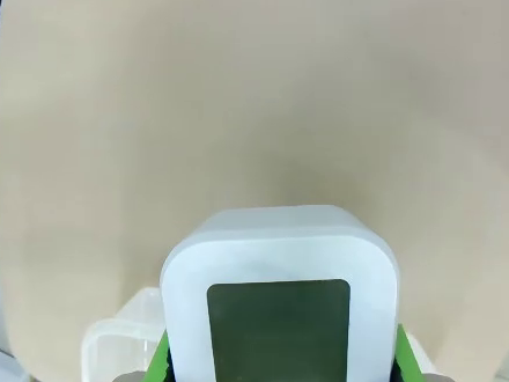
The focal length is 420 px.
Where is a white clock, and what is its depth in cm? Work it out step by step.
Position in the image: (279, 314)
Edges: (170, 343), (393, 345)
Span in pixels = √((393 − 170)² + (345 − 343)²) = 223 px
Actual span ≈ 6.1 cm
Depth = focal length × actual span / span in pixels = 420 × 6.1 / 223 = 11.5 cm
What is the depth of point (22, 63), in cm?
33.3
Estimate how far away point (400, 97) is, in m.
0.32
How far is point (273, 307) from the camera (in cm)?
10.6
